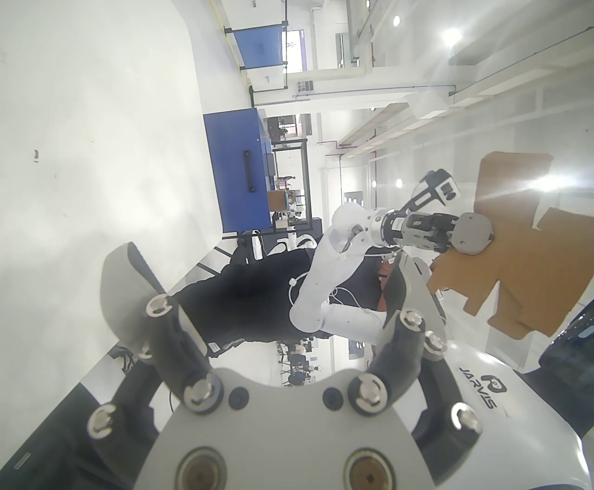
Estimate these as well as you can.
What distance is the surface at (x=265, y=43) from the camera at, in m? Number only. 4.068
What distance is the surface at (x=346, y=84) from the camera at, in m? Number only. 5.267
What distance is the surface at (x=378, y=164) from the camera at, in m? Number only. 7.398
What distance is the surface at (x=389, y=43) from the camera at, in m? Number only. 5.075
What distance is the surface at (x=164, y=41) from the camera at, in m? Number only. 0.428
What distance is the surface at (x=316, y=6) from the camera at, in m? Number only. 4.896
